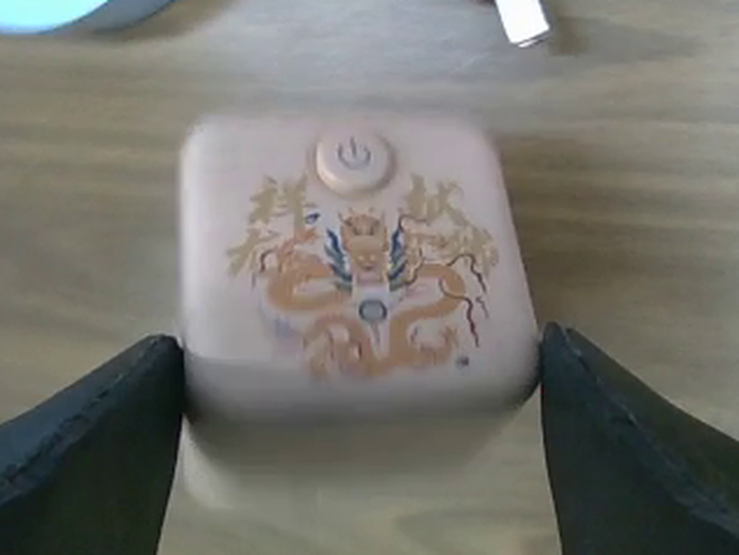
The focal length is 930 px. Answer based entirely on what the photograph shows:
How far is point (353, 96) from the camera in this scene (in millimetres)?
241

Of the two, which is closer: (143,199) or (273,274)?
(273,274)

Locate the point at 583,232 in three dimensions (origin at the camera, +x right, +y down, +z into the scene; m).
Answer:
(0.054, -0.012, 0.231)

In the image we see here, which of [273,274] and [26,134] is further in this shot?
[26,134]

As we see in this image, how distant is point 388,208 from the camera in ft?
0.49

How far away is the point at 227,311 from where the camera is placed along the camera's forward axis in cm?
13.9

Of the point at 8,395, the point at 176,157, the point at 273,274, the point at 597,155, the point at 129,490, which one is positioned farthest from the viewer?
the point at 8,395

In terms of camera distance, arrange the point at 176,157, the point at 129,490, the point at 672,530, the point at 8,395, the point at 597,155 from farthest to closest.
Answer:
the point at 8,395
the point at 176,157
the point at 597,155
the point at 129,490
the point at 672,530

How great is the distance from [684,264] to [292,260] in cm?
12.2

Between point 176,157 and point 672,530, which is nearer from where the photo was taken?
point 672,530

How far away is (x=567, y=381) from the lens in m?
0.13

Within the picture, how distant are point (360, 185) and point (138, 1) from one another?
117 mm

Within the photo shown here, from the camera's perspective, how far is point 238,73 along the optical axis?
0.25 m

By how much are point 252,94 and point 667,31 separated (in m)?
0.11

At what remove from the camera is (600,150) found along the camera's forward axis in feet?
0.74

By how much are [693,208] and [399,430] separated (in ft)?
0.37

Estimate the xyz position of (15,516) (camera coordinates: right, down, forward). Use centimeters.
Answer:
(-3.3, 2.2, 8.6)

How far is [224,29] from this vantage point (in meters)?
0.25

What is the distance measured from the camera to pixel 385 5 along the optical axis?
0.767 feet

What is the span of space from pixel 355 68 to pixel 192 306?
4.66 inches

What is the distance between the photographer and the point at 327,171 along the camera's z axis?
14.9 centimetres

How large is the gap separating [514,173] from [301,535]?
12.2cm

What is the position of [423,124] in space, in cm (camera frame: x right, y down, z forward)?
(0.9, -2.7, 15.9)
